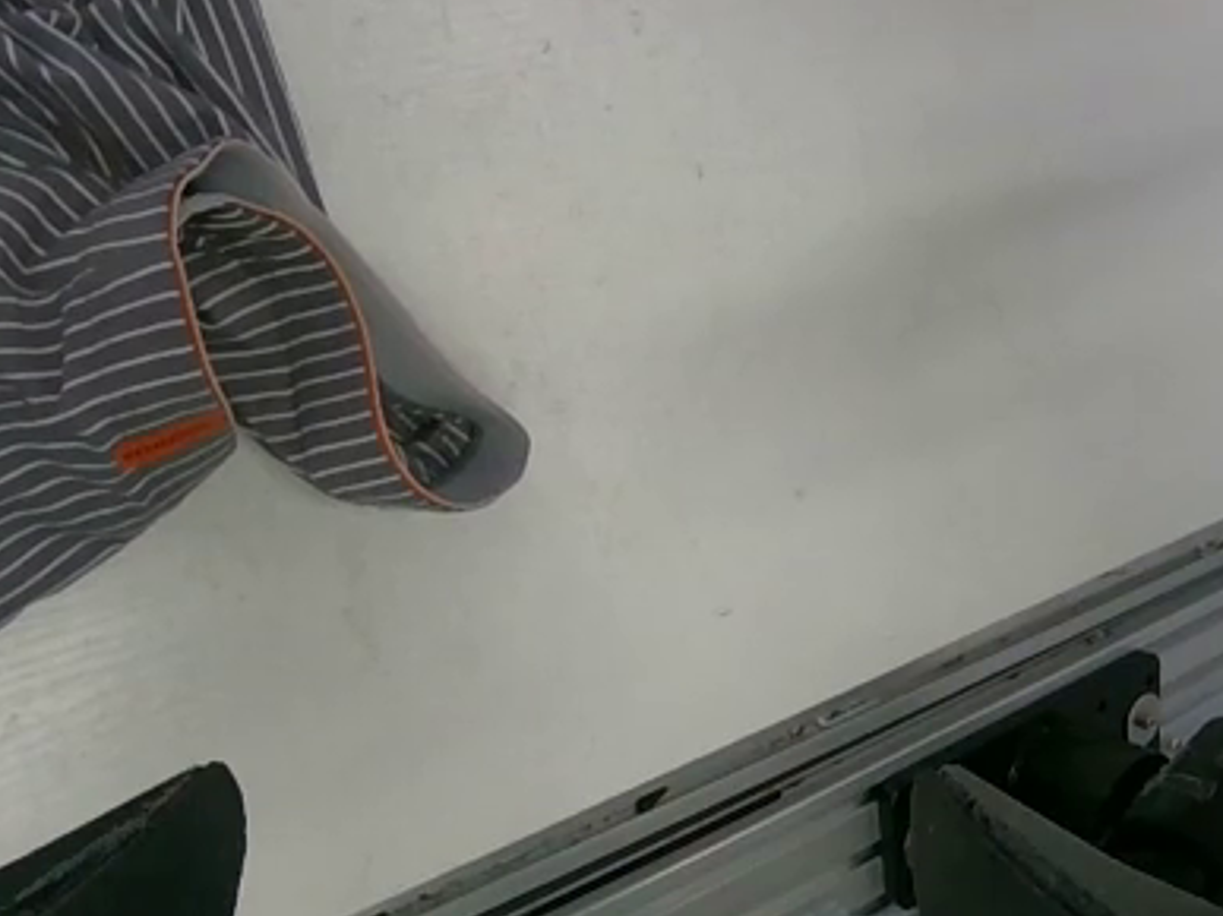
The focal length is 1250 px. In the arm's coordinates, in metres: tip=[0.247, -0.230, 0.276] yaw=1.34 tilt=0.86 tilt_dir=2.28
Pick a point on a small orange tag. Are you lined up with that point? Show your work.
Small orange tag: pixel (162, 443)
Where the gripper would land if it went straight down: (124, 537)
Offset right in the picture ~ 0.007 m
Offset up in the picture ~ 0.027 m
Picture right, in the arm's axes = (cos(yaw), sin(yaw)) = (cos(1.34), sin(1.34)) = (0.229, 0.973)
Picture up, in the arm's axes = (-sin(yaw), cos(yaw)) = (-0.973, 0.229)
Move = offset right * picture right + offset up * picture up = 0.007 * (0.229, 0.973) + 0.027 * (-0.973, 0.229) = (-0.025, 0.013) m
New position = tip + move = (0.247, -0.230) + (-0.025, 0.013) = (0.222, -0.217) m
Distance to move = sqrt((-0.025)**2 + 0.013**2) = 0.028 m
Lined up (within 0.02 m)? 0.028 >= 0.02, so no
